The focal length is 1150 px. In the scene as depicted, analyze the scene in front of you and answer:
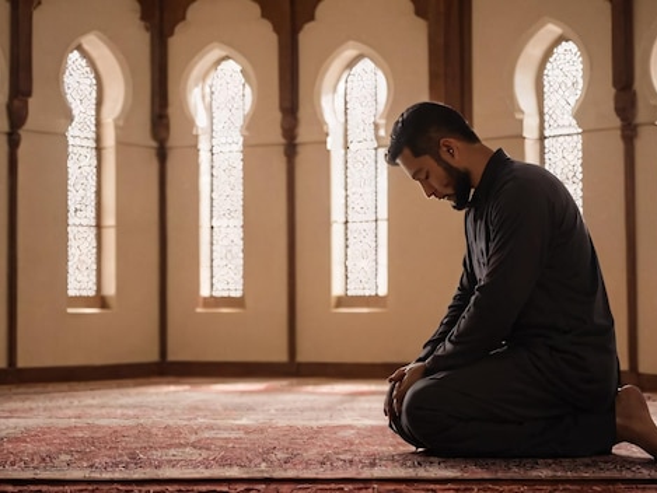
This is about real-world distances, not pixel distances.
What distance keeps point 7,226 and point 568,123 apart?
6.09m

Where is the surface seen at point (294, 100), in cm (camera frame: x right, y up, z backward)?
(-39, 168, -1322)

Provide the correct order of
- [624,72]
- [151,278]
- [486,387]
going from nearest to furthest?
[486,387]
[624,72]
[151,278]

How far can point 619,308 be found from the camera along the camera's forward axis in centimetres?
1138

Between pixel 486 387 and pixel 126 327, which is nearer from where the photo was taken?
pixel 486 387

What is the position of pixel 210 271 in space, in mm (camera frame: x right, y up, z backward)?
(-1399, -291, -13696)

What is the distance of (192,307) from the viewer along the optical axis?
13.5m

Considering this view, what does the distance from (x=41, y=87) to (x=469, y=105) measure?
4.67m

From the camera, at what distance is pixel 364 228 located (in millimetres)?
13287

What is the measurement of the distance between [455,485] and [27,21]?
9583 millimetres

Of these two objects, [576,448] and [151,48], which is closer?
[576,448]

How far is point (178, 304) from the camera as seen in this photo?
13.5m

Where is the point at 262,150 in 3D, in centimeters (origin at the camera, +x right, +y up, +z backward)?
(-76, 111, -1329)

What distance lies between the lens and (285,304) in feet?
43.2

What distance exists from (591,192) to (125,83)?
18.0ft

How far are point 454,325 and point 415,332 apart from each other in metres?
7.14

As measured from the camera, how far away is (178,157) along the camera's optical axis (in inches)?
533

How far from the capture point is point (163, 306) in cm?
1354

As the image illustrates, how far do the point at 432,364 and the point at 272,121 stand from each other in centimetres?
852

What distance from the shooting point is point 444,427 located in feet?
16.4

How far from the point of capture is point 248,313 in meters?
13.3

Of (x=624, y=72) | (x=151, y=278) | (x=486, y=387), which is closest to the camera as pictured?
(x=486, y=387)
